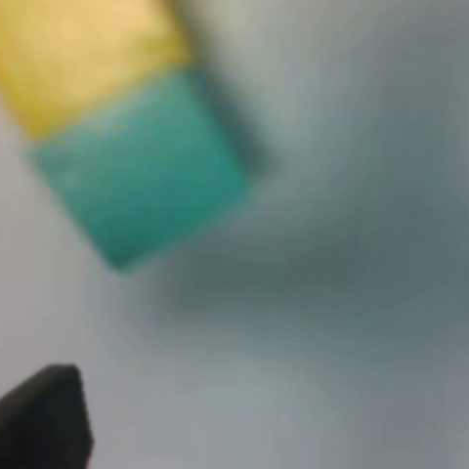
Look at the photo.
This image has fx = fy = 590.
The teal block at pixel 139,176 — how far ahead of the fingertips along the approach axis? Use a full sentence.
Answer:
Along where the gripper points, the separation between its tips and the teal block at pixel 139,176 is 2.1 in.
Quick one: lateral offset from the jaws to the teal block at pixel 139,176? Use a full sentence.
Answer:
For the fingers to line up with the teal block at pixel 139,176, the hand should shift 1.7 in left.
